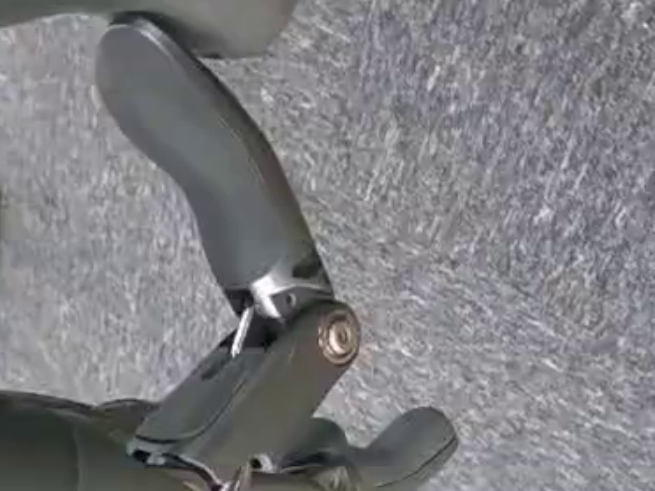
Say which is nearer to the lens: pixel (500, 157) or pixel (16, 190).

pixel (500, 157)

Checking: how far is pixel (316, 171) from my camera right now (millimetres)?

808

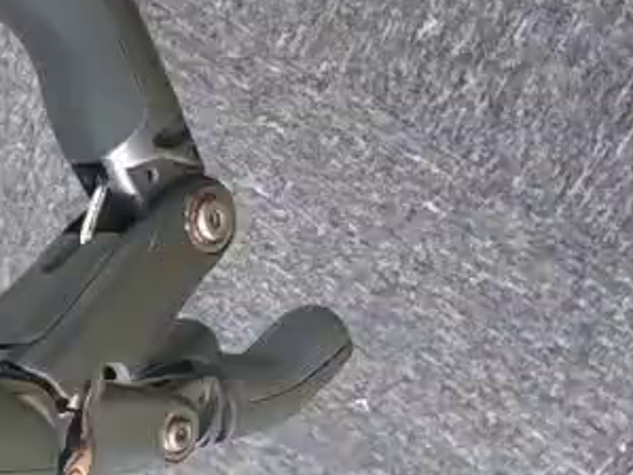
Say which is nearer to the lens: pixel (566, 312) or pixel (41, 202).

pixel (566, 312)

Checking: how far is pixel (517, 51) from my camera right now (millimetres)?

659

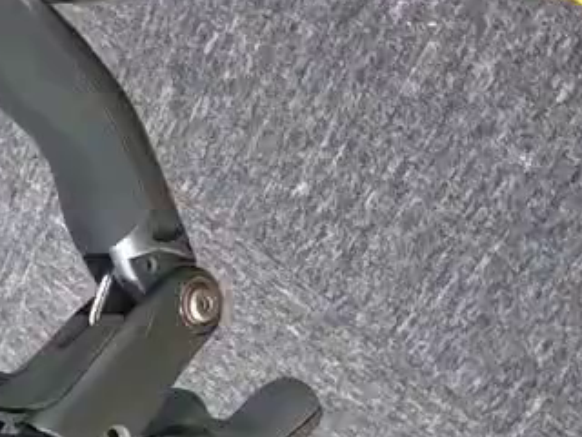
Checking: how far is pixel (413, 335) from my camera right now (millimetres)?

723

